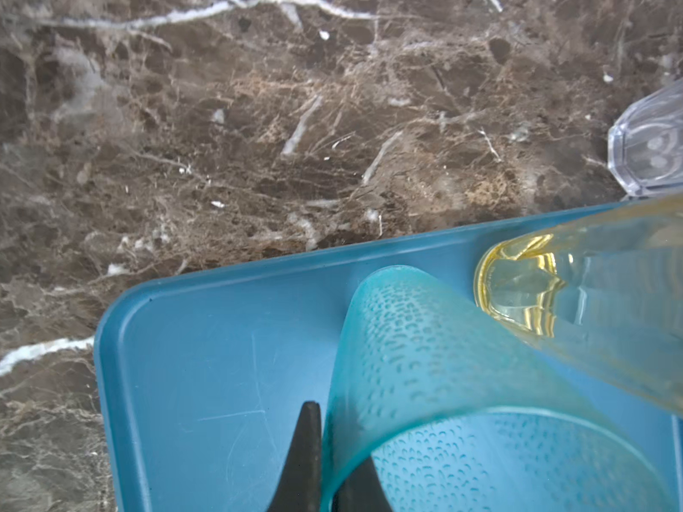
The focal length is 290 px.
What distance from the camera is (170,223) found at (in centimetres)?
16.9

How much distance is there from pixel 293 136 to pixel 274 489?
20.5 cm

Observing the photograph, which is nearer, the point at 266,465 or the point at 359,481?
the point at 359,481

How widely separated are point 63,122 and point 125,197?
53 mm

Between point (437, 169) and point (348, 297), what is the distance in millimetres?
101

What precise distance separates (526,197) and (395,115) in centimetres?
10.7

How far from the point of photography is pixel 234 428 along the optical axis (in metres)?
0.171

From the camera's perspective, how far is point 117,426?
15.6 centimetres

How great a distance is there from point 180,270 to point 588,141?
0.962ft

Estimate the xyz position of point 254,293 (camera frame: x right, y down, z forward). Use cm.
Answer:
(-5.3, 2.1, 17.2)

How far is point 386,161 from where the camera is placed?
0.630 ft

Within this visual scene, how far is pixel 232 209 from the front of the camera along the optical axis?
0.576 ft

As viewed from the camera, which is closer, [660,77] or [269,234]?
[269,234]

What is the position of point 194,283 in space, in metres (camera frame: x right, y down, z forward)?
(-0.087, 0.015, 0.166)

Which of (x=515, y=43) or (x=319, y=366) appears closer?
(x=319, y=366)

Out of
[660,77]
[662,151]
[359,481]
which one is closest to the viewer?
[359,481]

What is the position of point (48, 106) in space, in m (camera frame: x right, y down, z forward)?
(-0.170, -0.081, 0.158)

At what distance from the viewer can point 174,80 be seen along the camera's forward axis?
0.169 meters

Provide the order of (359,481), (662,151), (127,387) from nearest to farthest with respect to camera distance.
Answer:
1. (359,481)
2. (127,387)
3. (662,151)

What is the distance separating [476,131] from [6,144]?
288 millimetres

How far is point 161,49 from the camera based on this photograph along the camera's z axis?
0.168 metres

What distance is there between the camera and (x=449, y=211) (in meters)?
0.200

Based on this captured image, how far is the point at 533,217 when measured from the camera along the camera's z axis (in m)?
0.197
